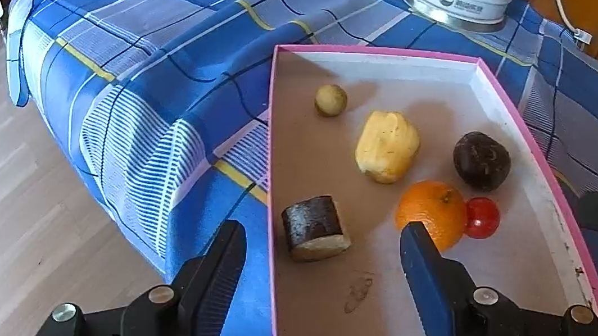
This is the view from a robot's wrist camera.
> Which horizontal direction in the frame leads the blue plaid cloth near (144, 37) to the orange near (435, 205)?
right
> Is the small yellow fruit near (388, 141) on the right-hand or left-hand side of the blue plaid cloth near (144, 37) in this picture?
right
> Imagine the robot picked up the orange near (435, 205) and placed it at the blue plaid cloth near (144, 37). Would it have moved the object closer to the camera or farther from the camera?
farther
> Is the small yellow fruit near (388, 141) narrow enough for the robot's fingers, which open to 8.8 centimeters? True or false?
true
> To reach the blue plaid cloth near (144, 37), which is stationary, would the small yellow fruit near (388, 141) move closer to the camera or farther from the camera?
farther
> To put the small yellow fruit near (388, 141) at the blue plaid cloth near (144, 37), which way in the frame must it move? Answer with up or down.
up
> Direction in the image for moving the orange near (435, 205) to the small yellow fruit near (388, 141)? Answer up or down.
up
